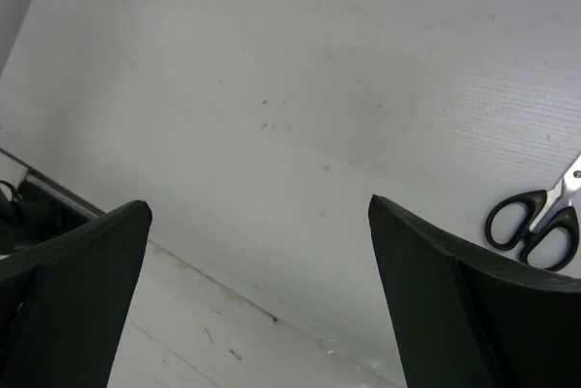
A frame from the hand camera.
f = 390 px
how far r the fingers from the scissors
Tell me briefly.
Distance from the fingertips to the scissors: 280 millimeters.
